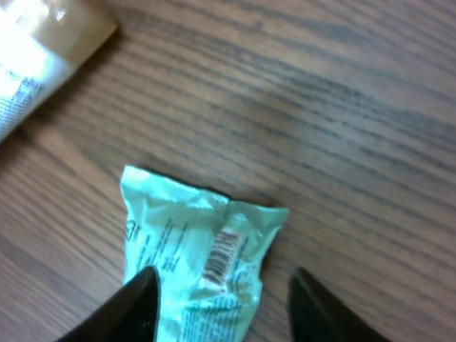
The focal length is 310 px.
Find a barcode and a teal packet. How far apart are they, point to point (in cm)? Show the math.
Barcode: at (227, 244), depth: about 14.1 cm
Teal packet: at (201, 234), depth: about 14.2 cm
Difference in the image plane: about 1.3 cm
Depth difference = 14.2 - 14.1 = 0.1 cm
Total distance = sqrt(difference in the image plane^2 + depth difference^2) = sqrt(1.3^2 + 0.1^2) = 1.3 cm
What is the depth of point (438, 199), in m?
0.14
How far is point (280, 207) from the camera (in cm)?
15.7
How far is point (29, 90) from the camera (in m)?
0.14
